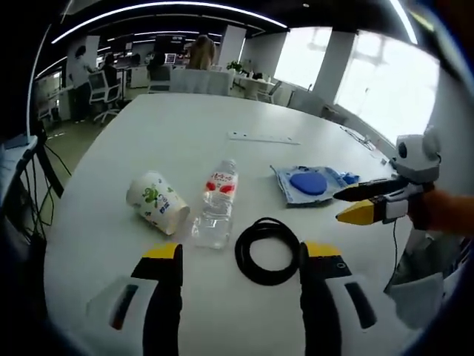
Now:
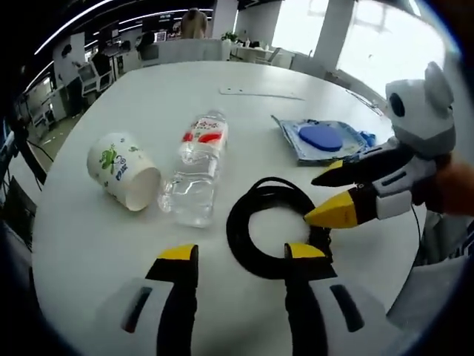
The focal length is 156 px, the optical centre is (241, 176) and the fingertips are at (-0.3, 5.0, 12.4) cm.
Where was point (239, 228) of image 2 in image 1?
[244, 250]
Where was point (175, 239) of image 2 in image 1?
[198, 255]
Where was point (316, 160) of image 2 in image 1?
[301, 203]
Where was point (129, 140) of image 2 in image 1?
[164, 181]
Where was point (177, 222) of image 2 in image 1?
[199, 244]
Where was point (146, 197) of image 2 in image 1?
[177, 225]
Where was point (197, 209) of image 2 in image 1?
[217, 237]
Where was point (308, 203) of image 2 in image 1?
[293, 237]
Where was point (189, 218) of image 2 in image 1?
[209, 242]
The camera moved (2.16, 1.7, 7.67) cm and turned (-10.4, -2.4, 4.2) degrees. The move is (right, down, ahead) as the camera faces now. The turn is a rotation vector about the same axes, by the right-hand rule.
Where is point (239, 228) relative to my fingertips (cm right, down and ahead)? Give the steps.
Match in image 1: (244, 250)
Lens distortion: small
With the camera's turn undone = (244, 250) rotated by (10.4, 2.4, -4.2) degrees = (254, 217)
Parallax in x = 254 − 239 = 15 px
Pixels from centre = 254 − 241 = 13 px
Depth = (focal length × move right − pixels from centre × move ahead) ÷ parallax = (156 × 2.16 − 13 × 7.67) ÷ 15 = (336.96 − 99.71) ÷ 15 = 237.25 ÷ 15 = 15.8 cm
Right of the camera = (x − centre x) × depth ÷ focal length = (239 − 241) × 15.8 ÷ 156 = -0.2 cm
Down from the camera = (y − centre y) × depth ÷ focal length = (228 − 176) × 15.8 ÷ 156 = 5.3 cm
Offset = (right, down, depth) − fingertips = (-0.2, 5.3, 15.8) − (-0.3, 5.0, 12.4) = (0.1, 0.3, 3.4) cm
Between the fingers? no
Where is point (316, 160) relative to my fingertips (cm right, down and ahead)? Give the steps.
Match in image 1: (301, 203)
Lens distortion: too large to triangulate
Estimated depth ≈ 23.2 cm
Right of the camera ≈ 12.2 cm
Down from the camera ≈ -2.6 cm
Offset = (right, down, depth) − fingertips = (12.2, -2.6, 23.2) − (-0.3, 5.0, 12.4) = (12.5, -7.6, 10.8) cm
Between the fingers? no
